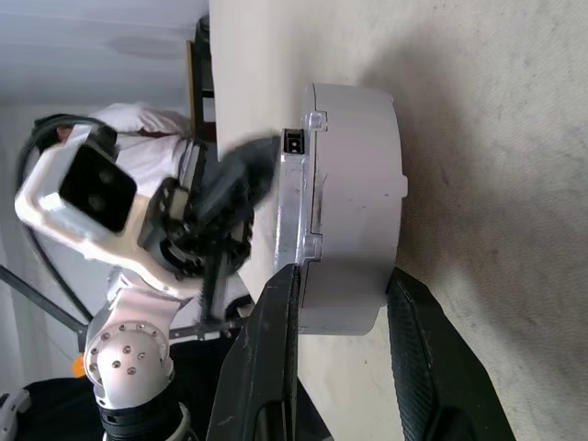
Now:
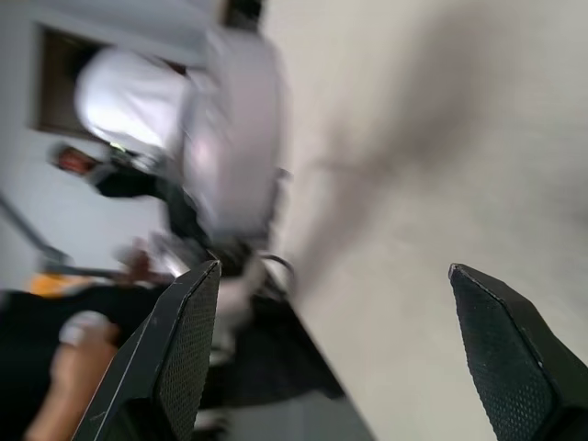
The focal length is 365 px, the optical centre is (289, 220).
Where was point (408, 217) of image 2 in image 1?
hidden
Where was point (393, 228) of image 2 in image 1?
hidden
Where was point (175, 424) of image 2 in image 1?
on the gripper
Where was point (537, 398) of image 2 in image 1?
on the gripper
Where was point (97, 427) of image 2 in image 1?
on the gripper
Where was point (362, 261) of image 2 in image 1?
hidden
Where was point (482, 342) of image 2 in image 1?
on the gripper
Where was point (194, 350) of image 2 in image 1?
on the gripper
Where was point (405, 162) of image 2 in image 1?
hidden
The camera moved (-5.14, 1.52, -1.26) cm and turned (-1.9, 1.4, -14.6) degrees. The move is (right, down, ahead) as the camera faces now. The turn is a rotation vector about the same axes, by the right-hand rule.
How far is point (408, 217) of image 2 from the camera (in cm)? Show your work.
Match in image 1: hidden, so can't triangulate
Depth by eye ≈ 21.5 cm
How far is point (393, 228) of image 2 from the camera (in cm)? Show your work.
Match in image 1: hidden, so can't triangulate
Depth by eye ≈ 22.5 cm
